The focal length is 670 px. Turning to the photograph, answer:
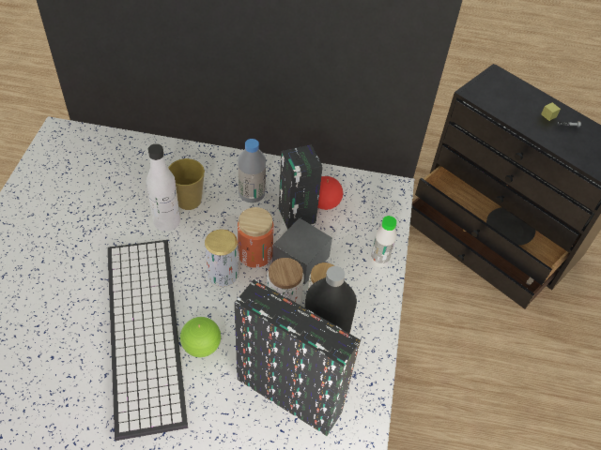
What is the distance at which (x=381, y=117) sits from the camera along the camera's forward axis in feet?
5.48

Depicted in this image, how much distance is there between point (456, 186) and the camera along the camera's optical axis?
269.5 cm

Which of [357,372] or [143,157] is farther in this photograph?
[143,157]

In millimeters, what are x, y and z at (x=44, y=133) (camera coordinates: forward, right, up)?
(1681, -642, 230)

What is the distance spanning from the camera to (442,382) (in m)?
2.29

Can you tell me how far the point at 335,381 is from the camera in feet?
3.48

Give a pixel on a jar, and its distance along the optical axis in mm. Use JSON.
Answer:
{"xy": [286, 278], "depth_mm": 1328}

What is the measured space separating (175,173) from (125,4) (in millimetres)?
412

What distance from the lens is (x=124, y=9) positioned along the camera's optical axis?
155.9 centimetres

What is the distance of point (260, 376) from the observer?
1.22 meters

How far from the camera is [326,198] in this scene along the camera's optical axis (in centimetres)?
152.3

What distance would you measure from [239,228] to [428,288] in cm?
132.1

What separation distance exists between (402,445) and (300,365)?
47.23 inches

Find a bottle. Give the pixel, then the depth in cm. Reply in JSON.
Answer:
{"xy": [161, 191], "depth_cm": 140.5}

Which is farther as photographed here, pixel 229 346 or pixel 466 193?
pixel 466 193

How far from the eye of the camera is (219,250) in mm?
1333

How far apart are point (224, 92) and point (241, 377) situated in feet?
2.50

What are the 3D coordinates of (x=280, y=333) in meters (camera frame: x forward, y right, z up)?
(1.057, -0.032, -0.171)

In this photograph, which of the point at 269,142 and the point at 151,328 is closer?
the point at 151,328

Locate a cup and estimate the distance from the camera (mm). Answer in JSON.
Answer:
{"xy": [188, 176], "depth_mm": 1553}
